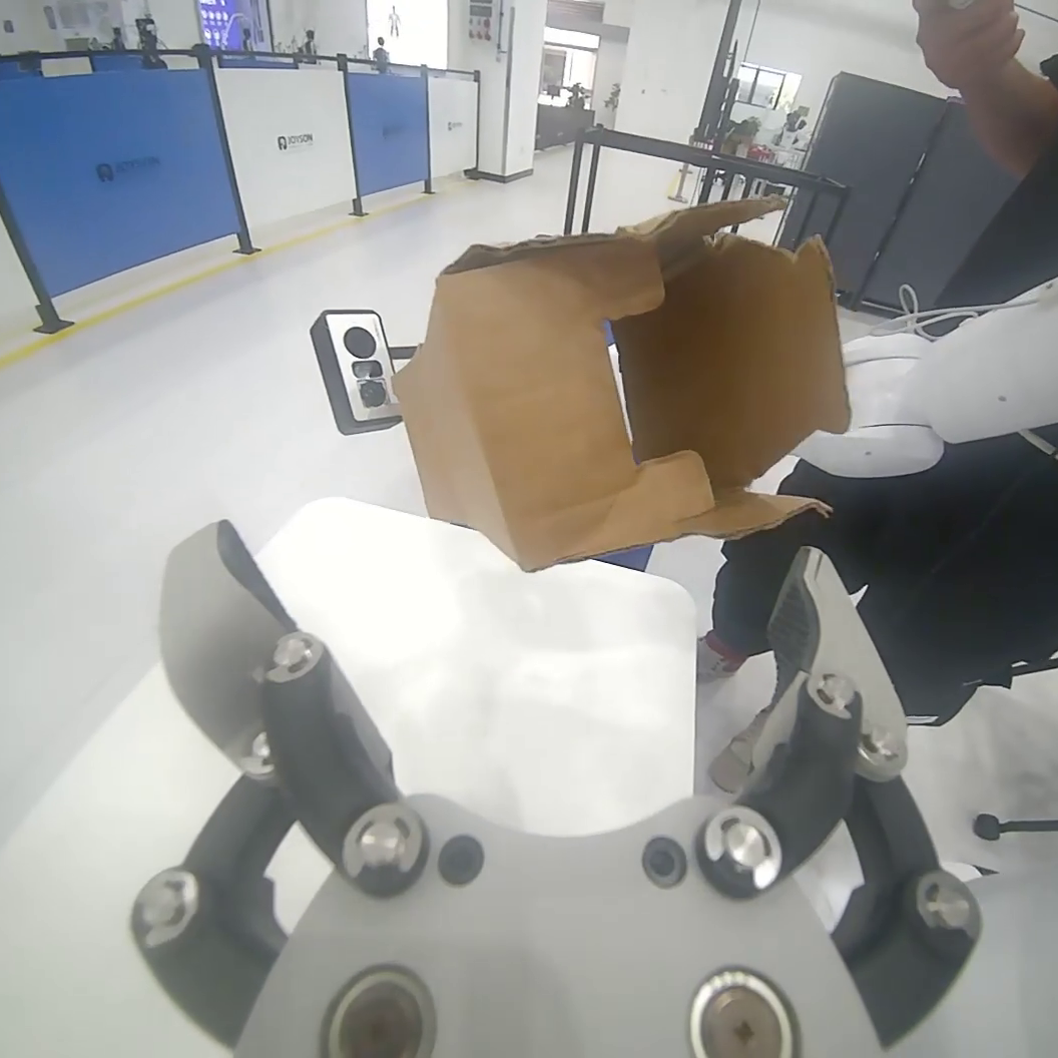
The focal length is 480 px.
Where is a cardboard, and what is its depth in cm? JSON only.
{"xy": [726, 332], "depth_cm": 12.9}
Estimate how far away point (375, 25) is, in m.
4.604
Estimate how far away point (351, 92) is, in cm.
357.5
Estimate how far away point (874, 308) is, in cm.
406.4
